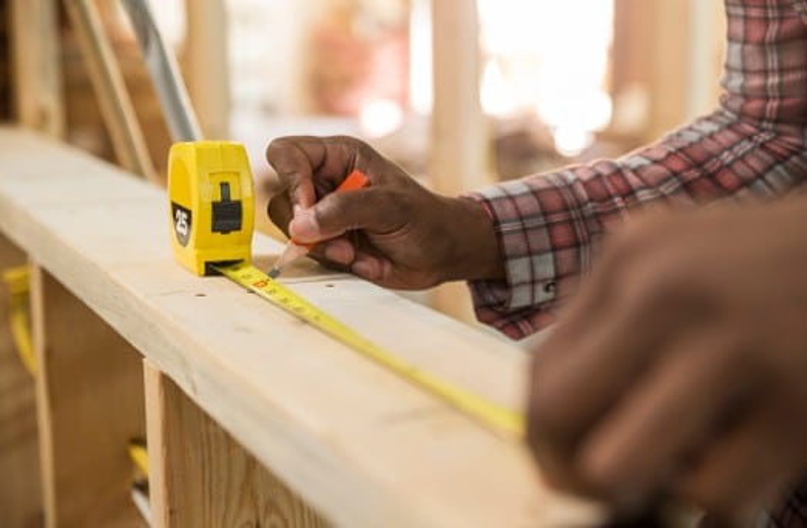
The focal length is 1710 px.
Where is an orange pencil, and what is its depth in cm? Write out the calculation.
Pixel: (304, 249)
Edge pixels: (270, 277), (361, 172)
Span in pixels = √((361 − 270)² + (277 − 172)²) = 139 px
Real span ≈ 8.1 cm
Depth = focal length × real span / span in pixels = 1710 × 8.1 / 139 = 99.6 cm
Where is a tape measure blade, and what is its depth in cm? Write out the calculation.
Pixel: (374, 352)
Edge pixels: (219, 266), (522, 433)
Span in pixels = √((522 − 219)² + (433 − 266)²) = 346 px
Real span ≈ 16.5 cm
Depth = focal length × real span / span in pixels = 1710 × 16.5 / 346 = 81.5 cm
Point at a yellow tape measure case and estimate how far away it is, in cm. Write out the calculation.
Pixel: (210, 204)
Edge pixels: (207, 141), (213, 274)
Span in pixels = √((213 − 207)² + (274 − 141)²) = 133 px
Real span ≈ 7.6 cm
Depth = focal length × real span / span in pixels = 1710 × 7.6 / 133 = 97.7 cm
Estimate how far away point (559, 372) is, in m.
0.648
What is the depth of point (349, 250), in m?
1.001
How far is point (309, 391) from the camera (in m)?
0.776
